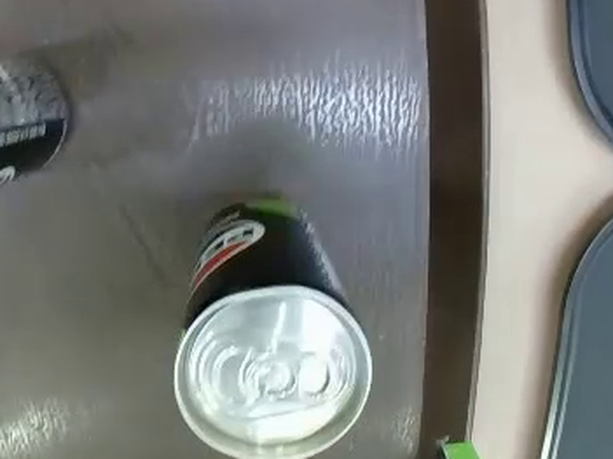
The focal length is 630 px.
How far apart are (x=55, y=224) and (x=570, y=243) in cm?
23.8

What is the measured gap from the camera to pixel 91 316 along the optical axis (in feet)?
0.898

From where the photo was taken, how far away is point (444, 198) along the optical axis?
0.271 metres

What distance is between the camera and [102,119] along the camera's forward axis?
10.00 inches

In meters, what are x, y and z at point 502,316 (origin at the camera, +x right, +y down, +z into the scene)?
(0.095, 0.040, 0.293)

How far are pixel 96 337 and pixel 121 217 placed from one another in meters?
0.059

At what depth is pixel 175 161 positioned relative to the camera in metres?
0.261

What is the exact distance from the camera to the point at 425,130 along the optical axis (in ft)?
0.878

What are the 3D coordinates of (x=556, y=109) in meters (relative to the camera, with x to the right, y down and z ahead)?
(0.114, -0.056, 0.271)

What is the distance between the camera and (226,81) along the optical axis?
0.255m

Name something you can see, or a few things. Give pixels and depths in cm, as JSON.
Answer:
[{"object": "logo can", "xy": [271, 370], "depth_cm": 15.3}]

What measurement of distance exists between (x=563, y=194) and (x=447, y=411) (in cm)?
11.5

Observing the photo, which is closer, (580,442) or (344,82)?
(344,82)

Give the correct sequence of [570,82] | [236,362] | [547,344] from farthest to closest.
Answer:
[547,344]
[570,82]
[236,362]

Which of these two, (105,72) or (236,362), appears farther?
(105,72)

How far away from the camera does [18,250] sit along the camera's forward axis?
0.865 feet

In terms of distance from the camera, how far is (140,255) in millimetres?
269

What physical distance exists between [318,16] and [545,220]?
13.8cm
